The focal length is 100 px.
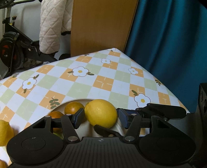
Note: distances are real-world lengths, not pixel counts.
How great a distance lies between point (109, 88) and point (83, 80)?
0.275 feet

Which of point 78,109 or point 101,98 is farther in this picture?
point 101,98

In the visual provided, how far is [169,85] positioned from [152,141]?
0.461 m

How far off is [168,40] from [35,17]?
1.282 meters

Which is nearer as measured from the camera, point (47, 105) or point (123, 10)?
point (47, 105)

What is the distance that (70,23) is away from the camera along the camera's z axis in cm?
52.4

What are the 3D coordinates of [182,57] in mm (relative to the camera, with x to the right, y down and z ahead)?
(352, -134, 297)

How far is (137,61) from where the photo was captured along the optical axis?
53.3 centimetres

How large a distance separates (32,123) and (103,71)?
0.894ft

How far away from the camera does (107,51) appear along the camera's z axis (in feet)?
1.525

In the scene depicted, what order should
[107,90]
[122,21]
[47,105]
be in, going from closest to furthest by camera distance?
[47,105] → [107,90] → [122,21]

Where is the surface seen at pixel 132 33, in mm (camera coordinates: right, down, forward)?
(168, -292, 444)

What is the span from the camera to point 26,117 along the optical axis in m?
0.179

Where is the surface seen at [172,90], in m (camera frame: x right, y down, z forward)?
(0.351, 0.014, 0.381)

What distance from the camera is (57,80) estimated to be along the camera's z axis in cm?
27.7

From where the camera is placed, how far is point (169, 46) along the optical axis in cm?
34.1

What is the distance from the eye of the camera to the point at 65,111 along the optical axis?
0.573 feet

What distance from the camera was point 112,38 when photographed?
1.564ft

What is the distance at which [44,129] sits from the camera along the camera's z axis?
63mm

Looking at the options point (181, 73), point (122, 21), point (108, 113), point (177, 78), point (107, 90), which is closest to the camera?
point (108, 113)

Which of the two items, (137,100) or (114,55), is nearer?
(137,100)

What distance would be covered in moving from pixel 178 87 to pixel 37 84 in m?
0.567

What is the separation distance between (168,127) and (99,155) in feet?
0.207
